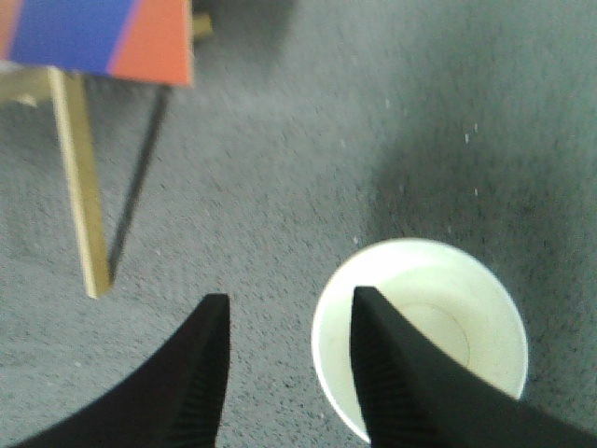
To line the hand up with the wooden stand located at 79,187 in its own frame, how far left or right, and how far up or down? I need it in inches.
left 5.8 inches; down 1.6 inches
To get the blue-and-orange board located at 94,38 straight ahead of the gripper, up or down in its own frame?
up
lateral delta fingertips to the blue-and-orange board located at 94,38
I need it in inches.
left 4.4 inches
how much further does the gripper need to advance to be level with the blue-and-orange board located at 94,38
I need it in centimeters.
approximately 19.3 centimeters
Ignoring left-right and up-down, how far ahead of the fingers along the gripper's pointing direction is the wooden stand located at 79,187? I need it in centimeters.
approximately 21.8 centimeters
